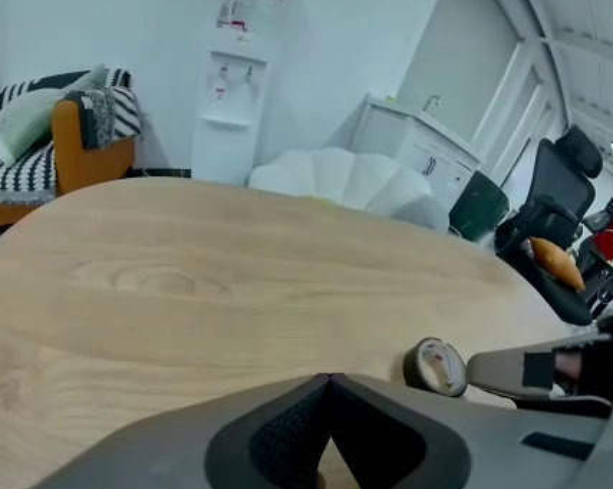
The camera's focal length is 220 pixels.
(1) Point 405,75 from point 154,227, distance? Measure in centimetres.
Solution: 193.6cm.
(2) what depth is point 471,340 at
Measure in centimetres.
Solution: 18.5cm.
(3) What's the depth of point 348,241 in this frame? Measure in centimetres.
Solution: 27.7cm.
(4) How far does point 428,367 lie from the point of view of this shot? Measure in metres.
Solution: 0.147m.
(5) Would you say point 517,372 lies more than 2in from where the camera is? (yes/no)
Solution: Yes.
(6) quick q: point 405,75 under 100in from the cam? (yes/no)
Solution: Yes.
